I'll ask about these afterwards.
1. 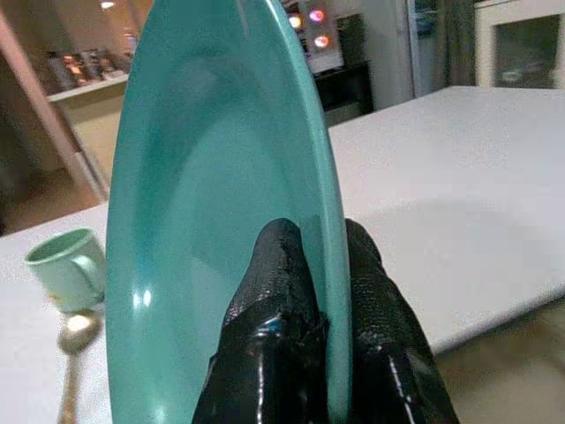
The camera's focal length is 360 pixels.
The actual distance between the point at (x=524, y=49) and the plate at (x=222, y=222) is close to 126.2 centimeters.
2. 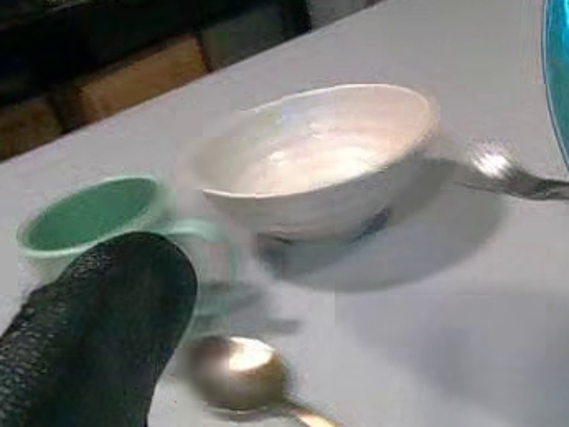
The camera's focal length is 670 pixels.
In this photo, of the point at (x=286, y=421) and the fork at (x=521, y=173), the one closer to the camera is the point at (x=286, y=421).
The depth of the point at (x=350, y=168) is 45.0 centimeters.
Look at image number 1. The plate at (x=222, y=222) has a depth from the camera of 14.5 centimeters.
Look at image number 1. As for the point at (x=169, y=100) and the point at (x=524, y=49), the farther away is the point at (x=524, y=49).
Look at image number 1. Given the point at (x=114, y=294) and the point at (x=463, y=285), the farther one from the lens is the point at (x=463, y=285).
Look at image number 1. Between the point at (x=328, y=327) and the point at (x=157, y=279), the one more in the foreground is the point at (x=328, y=327).
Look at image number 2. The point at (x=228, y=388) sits 30.8 centimeters from the camera.
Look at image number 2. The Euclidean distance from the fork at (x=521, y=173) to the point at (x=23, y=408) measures 40.9 centimeters.
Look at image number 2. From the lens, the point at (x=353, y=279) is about 37.8 centimeters away.
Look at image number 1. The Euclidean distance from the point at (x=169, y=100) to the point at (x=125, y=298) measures 12.1 centimeters.
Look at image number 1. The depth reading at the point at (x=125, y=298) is 21.1 centimeters.
